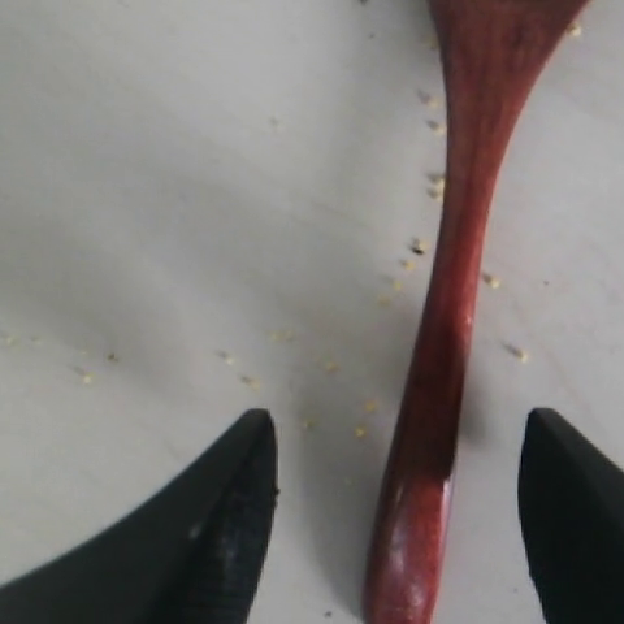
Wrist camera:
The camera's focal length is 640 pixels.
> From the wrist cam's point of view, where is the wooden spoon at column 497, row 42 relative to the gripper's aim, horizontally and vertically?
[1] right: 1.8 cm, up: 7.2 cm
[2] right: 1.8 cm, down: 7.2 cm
1
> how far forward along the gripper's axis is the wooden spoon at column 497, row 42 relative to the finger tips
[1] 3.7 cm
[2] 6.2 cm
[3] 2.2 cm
3
